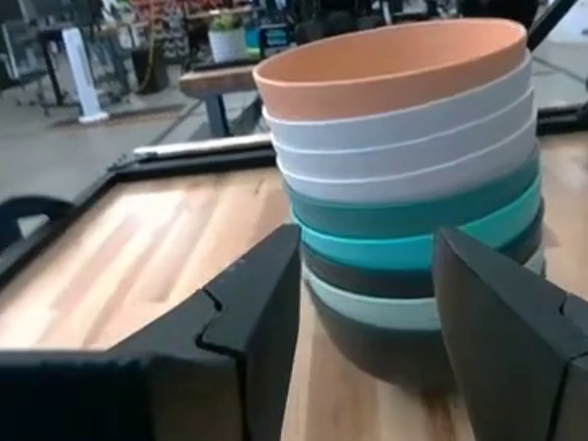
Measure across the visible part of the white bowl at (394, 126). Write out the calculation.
Actual size: about 13.1 cm
Edge pixels: (275, 139), (531, 83)
Size in the image = sqrt((531 - 275)^2 + (139 - 83)^2) = 262 px
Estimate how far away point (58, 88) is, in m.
5.853
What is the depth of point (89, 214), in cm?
69.4
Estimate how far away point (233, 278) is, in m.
0.079
